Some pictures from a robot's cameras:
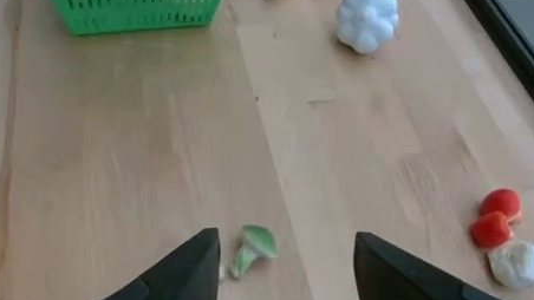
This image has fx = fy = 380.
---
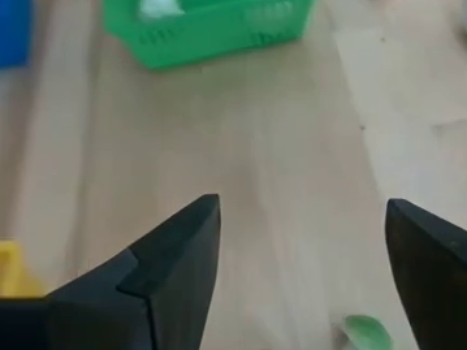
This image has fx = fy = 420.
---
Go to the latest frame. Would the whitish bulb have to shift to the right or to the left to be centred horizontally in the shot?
Right

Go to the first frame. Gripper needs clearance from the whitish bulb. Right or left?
Left

